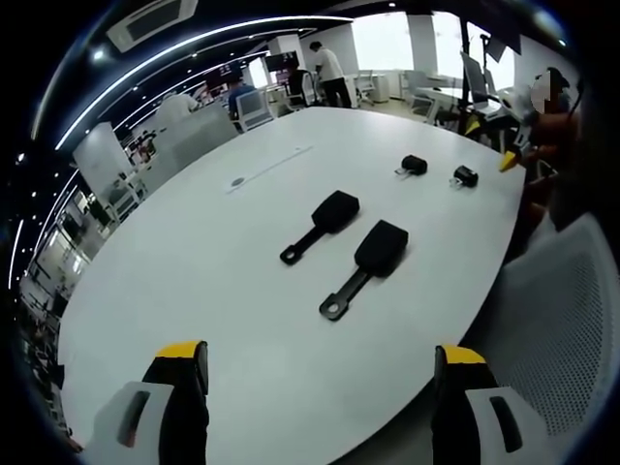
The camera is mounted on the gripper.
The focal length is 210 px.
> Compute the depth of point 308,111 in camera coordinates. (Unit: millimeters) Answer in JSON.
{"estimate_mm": 910}
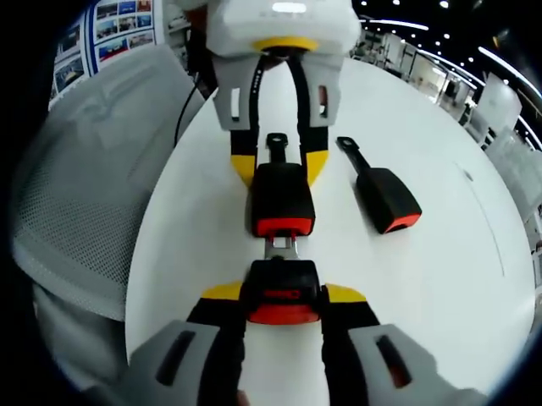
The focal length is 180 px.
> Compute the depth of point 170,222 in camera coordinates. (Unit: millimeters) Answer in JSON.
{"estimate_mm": 160}
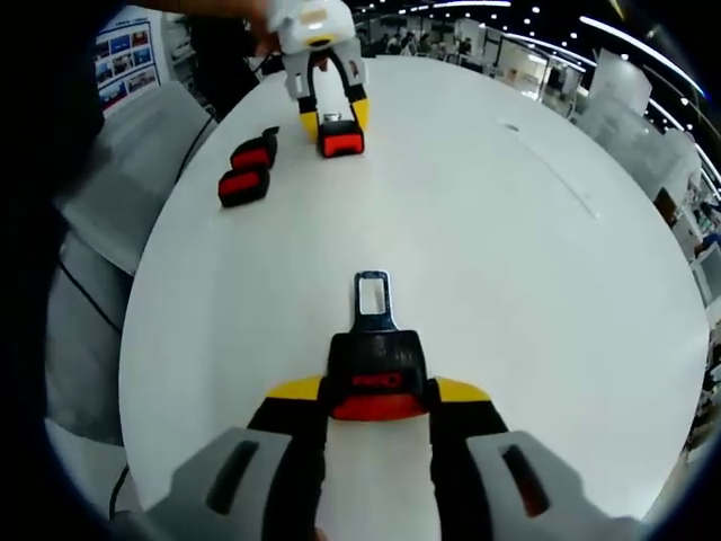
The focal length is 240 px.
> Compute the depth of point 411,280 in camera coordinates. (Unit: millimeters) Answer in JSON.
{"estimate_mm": 165}
